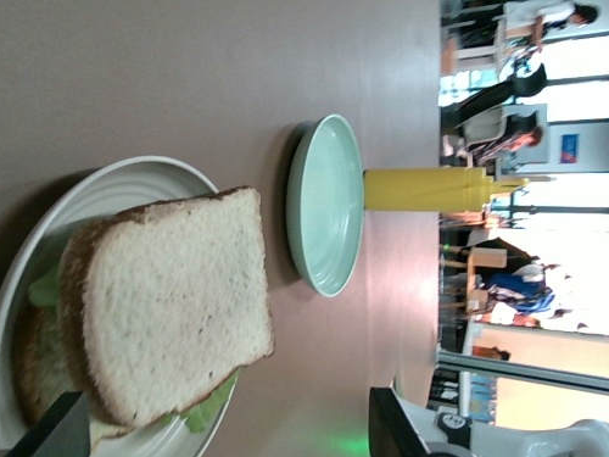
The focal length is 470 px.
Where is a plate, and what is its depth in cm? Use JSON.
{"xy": [324, 202], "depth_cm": 55.8}
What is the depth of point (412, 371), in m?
1.147
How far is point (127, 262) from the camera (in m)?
0.201
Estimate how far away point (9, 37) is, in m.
0.211
